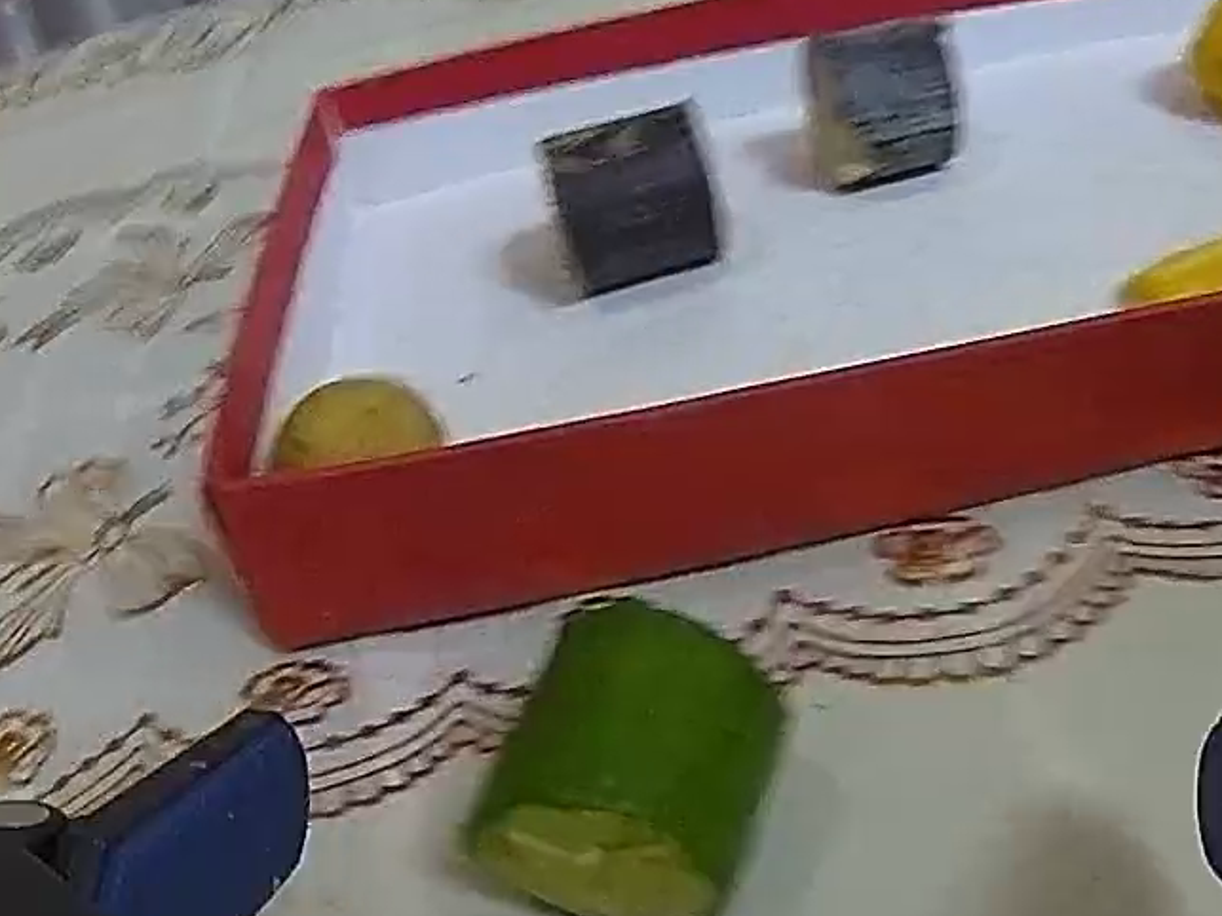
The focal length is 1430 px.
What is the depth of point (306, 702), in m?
0.22
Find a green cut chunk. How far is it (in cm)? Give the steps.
Pixel: (631, 770)
Endpoints: (517, 721), (755, 826)
Size in pixels = √((755 − 517)² + (826 − 721)²) = 260 px
Physical size ≈ 3.2 cm
Distance = focal length × physical size ÷ size in pixels = 1430 × 3.2 ÷ 260 = 17.6 cm
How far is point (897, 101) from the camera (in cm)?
31.8
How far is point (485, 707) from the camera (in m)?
0.21
